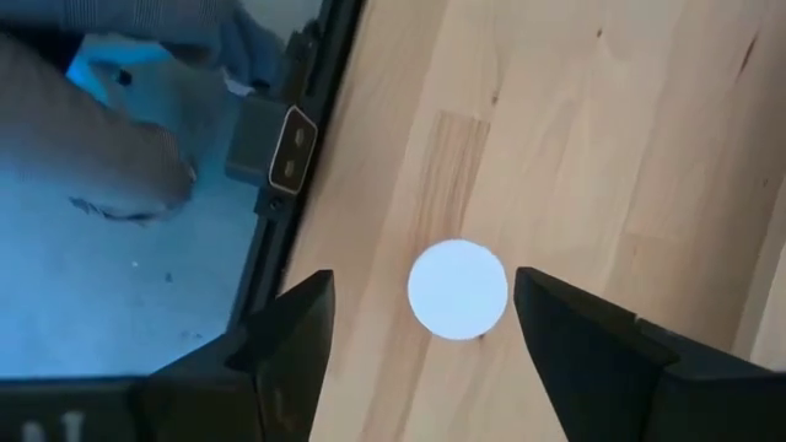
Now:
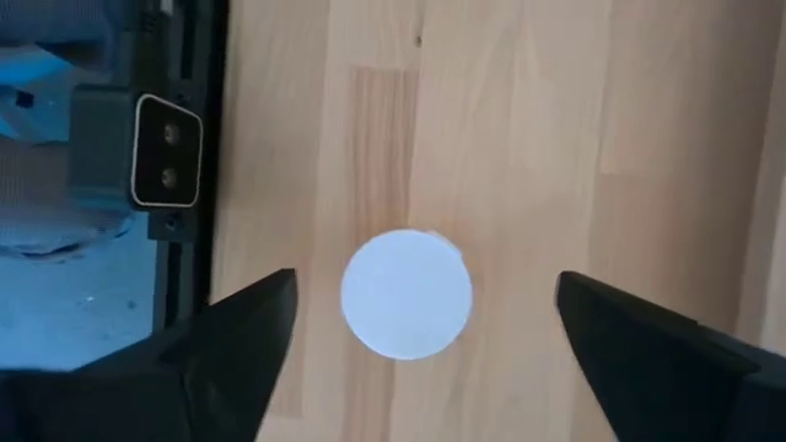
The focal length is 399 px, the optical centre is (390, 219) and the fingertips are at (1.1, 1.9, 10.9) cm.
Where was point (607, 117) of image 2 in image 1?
[639, 187]
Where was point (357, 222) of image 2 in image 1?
[418, 233]
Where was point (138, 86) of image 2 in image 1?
[285, 99]
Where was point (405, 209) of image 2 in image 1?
[459, 229]
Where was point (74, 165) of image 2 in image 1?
[234, 147]
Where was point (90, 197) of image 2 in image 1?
[241, 172]
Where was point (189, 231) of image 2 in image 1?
[286, 213]
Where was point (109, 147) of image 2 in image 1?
[262, 139]
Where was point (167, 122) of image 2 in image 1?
[299, 128]
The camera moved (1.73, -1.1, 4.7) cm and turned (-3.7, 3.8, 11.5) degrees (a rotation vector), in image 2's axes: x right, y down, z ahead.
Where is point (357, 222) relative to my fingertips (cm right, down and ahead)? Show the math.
Match in image 1: (418, 233)
Lens distortion: small
Without the rotation = (418, 233) rotated by (3.7, -3.8, -11.5) degrees = (391, 204)
Parallax in x = 391 - 357 = 34 px
Pixels from centre = 391 - 390 = 1 px
Depth = (focal length × move right - pixels from centre × move ahead) / parallax = (399 × 1.73 - 1 × 4.7) / 34 = (690.27 - 4.7) / 34 = 685.57 / 34 = 20.2 cm
Right of the camera = (x - centre x) × depth / focal length = (357 - 390) × 20.2 / 399 = -1.7 cm
Down from the camera = (y - centre y) × depth / focal length = (222 - 219) × 20.2 / 399 = 0.2 cm
From the fingertips = (right, down, depth) - fingertips = (-1.7, 0.2, 20.2) - (1.1, 1.9, 10.9) = (-2.8, -1.7, 9.3) cm
Is that point where the fingertips would close? no
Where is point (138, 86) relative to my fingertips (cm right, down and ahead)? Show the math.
Match in image 1: (285, 99)
Lens distortion: small
Without the rotation = (285, 99) rotated by (3.7, -3.8, -11.5) degrees = (228, 95)
Parallax in x = 228 - 138 = 90 px
Pixels from centre = 228 - 390 = -162 px
Depth = (focal length × move right - pixels from centre × move ahead) / parallax = (399 × 1.73 - (-162) × 4.7) / 90 = (690.27 - (-761.4)) / 90 = 1451.67 / 90 = 16.1 cm
Right of the camera = (x - centre x) × depth / focal length = (138 - 390) × 16.1 / 399 = -10.2 cm
Down from the camera = (y - centre y) × depth / focal length = (86 - 219) × 16.1 / 399 = -5.4 cm
From the fingertips = (right, down, depth) - fingertips = (-10.2, -5.4, 16.1) - (1.1, 1.9, 10.9) = (-11.3, -7.3, 5.2) cm
Is that point where the fingertips would close? no
